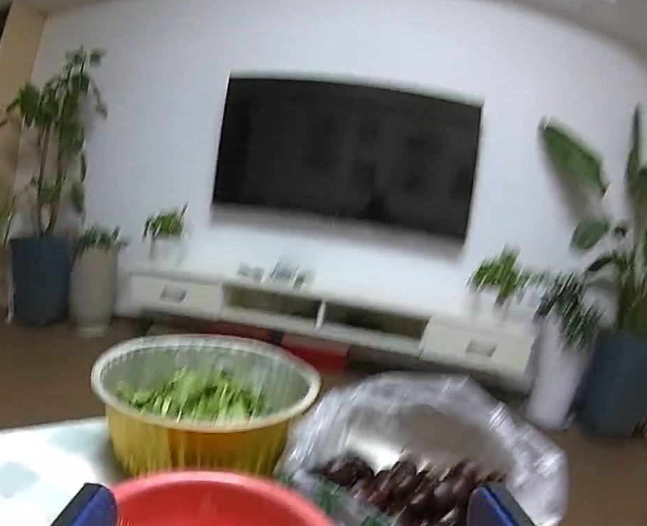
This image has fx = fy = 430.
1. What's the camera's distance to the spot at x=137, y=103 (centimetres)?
229.2 centimetres.
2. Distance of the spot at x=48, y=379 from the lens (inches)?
59.7 inches.
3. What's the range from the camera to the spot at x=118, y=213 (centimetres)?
233.2 centimetres.
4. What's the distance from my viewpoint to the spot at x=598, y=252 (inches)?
79.2 inches.
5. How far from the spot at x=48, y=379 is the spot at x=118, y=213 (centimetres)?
113.3 centimetres.
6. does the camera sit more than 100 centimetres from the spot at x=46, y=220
Yep.
